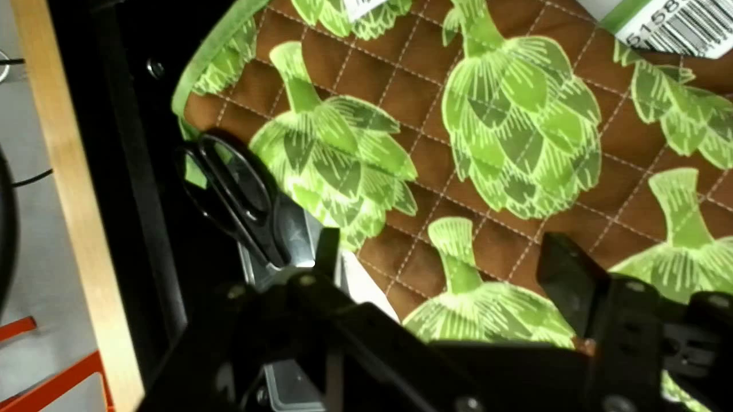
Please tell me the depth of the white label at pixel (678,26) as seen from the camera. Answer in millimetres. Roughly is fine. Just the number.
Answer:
173
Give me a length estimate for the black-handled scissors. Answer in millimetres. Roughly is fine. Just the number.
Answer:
73
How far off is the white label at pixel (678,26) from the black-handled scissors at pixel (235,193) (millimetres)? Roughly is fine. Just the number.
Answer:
209
